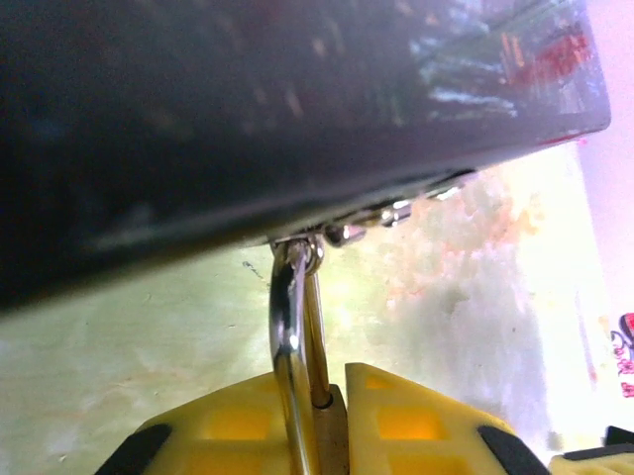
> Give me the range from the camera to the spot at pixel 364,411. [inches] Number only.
2.6
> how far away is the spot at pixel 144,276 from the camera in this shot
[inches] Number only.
3.9
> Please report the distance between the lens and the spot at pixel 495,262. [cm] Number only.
26.4
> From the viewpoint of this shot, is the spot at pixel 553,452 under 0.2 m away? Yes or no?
No
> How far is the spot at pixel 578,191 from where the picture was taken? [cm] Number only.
50.2
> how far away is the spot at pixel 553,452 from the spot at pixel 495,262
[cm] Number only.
15.0
